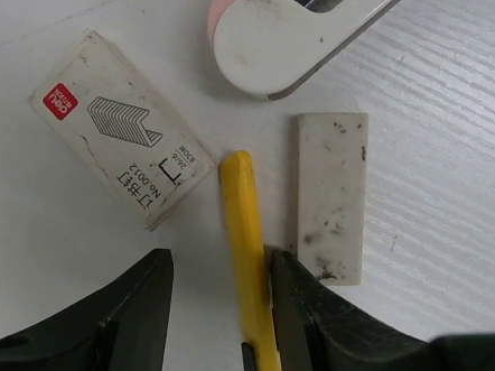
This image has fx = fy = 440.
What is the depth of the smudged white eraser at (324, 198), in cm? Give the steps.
True size ≈ 2.0 cm
Opposite edges: (299, 198), (364, 199)
Apparent size = √((364 − 299)² + (199 − 198)²) = 65 px
Depth = focal length × true size ÷ apparent size = 440 × 2.0 ÷ 65 = 13.5 cm
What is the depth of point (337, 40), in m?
0.112
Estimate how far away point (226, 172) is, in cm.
14.3
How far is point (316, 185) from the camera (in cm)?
13.1
